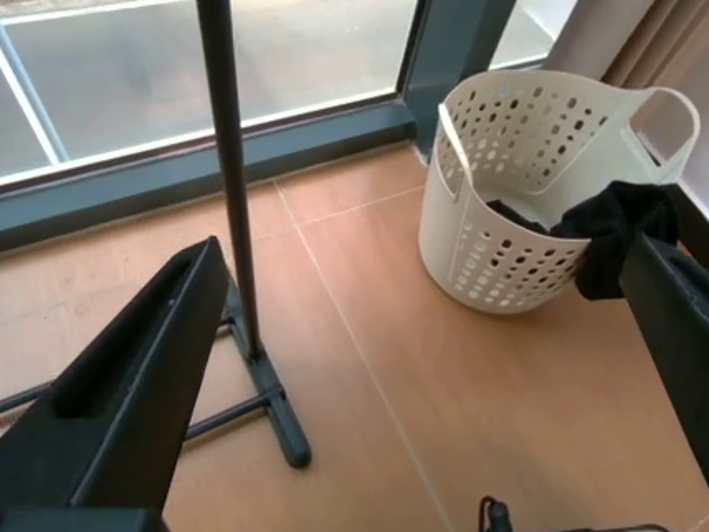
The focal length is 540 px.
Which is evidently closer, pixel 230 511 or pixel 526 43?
pixel 230 511

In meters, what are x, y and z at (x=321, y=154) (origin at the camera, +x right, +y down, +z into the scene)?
(-0.072, -0.248, 1.214)

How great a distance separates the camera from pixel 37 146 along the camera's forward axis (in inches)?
44.68

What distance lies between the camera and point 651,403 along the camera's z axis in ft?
3.291

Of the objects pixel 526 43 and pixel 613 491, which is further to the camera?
pixel 526 43

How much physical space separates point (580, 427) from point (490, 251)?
0.391 meters

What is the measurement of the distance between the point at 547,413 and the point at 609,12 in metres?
0.726

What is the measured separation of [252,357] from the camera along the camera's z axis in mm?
974

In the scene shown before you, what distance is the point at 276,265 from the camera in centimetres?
111.9

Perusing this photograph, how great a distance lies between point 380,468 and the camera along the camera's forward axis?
2.976 feet

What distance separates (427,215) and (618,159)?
37.3cm

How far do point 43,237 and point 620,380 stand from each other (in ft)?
3.779

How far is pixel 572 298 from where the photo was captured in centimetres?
112.3

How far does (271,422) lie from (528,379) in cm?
48.5

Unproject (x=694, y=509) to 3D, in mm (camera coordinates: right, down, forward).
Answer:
(592, 425, 888)

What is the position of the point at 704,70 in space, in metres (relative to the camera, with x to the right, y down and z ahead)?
(0.735, -0.412, 1.087)

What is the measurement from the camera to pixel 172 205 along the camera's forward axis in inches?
45.08

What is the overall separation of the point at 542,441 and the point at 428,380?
23.2 cm

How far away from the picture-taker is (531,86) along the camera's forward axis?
100.2cm

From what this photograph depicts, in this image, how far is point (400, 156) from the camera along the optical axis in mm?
1301
